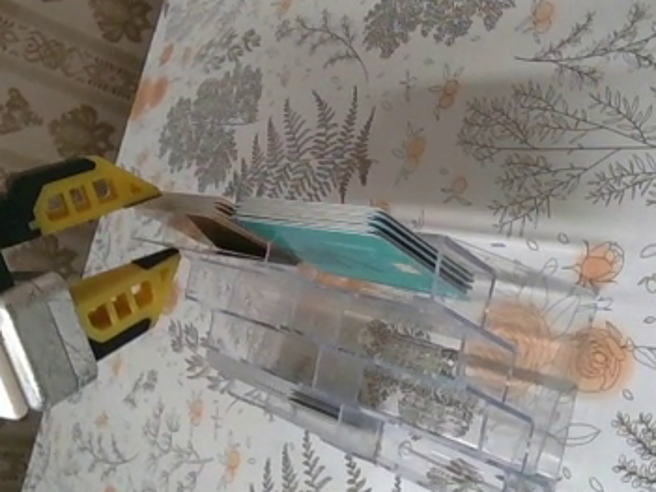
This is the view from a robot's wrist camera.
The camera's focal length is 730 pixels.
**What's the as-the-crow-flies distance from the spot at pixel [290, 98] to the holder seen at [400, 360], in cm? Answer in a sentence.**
They're about 22.1 cm apart.

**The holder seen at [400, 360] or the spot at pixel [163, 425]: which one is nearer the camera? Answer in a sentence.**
The holder seen at [400, 360] is in front.

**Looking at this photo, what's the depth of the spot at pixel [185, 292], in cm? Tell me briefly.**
Looks like 53.6 cm.

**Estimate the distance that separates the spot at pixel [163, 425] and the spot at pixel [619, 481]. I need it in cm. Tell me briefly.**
approx 34.7 cm

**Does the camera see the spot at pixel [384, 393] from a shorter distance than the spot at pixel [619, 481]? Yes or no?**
No.

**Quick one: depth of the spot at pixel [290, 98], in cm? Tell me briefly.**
About 51.1 cm from the camera.

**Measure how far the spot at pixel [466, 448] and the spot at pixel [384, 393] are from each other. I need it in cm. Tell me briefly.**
Looks like 6.2 cm.

